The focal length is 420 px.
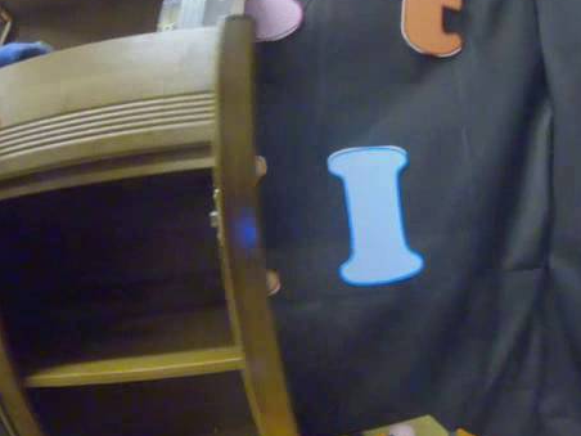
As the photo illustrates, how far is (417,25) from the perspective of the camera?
2.633ft

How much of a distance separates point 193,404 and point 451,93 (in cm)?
88.9

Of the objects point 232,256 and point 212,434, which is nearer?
point 232,256

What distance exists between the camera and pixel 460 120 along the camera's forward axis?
31.31 inches

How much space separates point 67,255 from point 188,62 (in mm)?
462

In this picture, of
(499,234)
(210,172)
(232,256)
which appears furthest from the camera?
(499,234)

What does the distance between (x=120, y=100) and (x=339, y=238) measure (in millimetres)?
509

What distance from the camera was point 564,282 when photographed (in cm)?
73.6

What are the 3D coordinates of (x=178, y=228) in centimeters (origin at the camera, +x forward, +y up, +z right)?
(66.2, -1.5, -18.7)

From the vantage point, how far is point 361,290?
0.75m

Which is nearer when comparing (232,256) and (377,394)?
(232,256)

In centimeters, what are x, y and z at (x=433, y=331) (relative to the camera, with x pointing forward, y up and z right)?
(76.1, -26.0, 28.4)

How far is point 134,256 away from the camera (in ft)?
2.15

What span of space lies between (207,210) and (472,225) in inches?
20.20

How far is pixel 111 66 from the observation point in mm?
353

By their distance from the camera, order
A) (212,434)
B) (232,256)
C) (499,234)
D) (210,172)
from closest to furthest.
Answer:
(232,256) < (210,172) < (212,434) < (499,234)

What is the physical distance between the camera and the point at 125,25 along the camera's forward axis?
68.4 cm

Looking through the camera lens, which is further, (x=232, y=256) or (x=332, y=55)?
(x=332, y=55)

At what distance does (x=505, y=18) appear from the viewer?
32.55 inches

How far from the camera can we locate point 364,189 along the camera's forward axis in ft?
2.49

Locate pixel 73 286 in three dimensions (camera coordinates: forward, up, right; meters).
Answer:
(0.643, -0.114, -0.388)

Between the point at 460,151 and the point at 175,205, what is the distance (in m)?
0.57

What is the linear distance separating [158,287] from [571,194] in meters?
0.85
